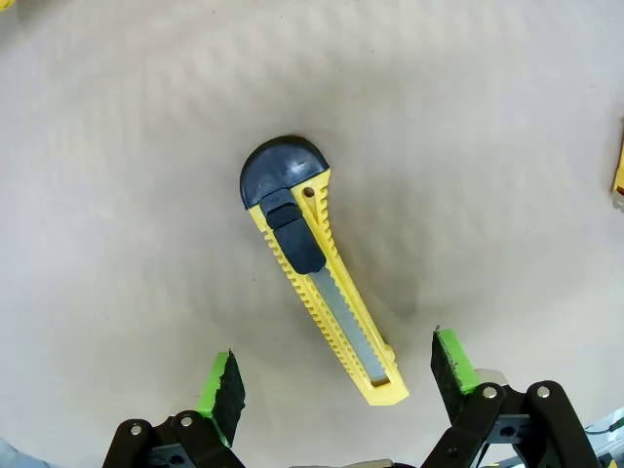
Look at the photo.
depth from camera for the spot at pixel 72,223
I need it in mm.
159
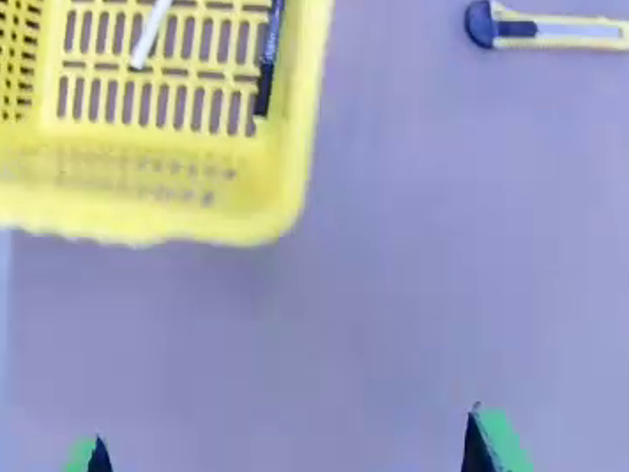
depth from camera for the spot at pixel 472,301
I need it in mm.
486
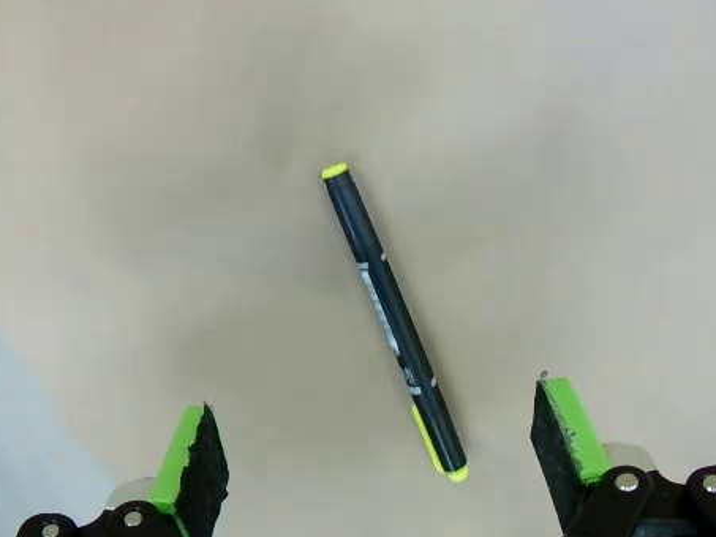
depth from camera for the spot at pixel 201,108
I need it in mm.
190
